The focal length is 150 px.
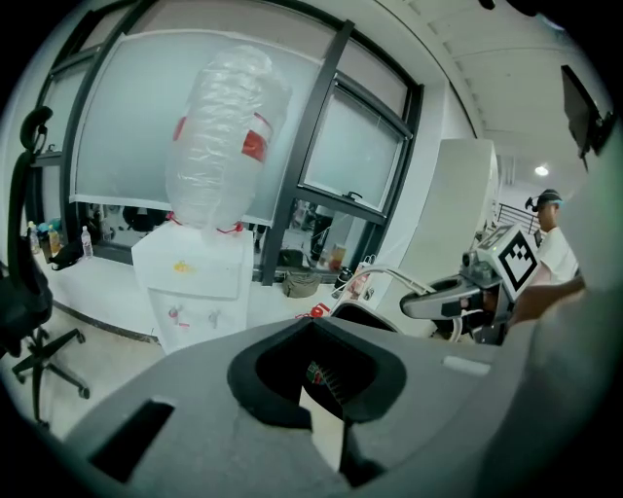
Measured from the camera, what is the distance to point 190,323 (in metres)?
0.350

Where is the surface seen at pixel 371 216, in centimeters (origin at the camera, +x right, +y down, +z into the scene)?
(51.0, -26.7, 119.5)

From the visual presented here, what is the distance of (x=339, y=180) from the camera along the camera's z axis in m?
1.002

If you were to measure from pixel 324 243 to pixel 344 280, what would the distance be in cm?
50.2

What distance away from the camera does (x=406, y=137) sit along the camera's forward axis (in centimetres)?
101.3

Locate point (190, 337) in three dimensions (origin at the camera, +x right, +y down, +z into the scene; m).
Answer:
(-0.412, 0.308, 0.364)

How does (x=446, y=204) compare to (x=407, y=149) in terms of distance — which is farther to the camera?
(x=407, y=149)

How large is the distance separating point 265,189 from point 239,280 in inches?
27.18

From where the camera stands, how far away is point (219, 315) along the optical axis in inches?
14.63

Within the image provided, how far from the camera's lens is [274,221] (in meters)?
0.868

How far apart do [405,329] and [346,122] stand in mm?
1650

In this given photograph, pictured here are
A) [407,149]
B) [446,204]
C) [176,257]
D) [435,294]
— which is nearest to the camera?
[435,294]

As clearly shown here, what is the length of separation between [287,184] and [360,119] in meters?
0.790

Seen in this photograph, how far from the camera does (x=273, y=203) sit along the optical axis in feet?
2.950

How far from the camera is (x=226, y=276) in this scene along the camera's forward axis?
1.025 ft

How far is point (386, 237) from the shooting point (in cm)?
126.9

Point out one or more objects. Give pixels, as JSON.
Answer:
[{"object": "bin", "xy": [375, 314]}]

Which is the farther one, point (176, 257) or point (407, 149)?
point (407, 149)
